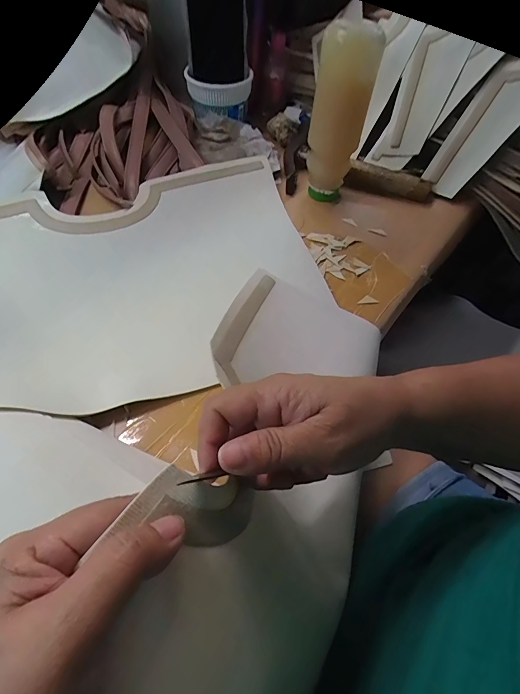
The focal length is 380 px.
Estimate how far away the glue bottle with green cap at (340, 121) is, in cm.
42.1
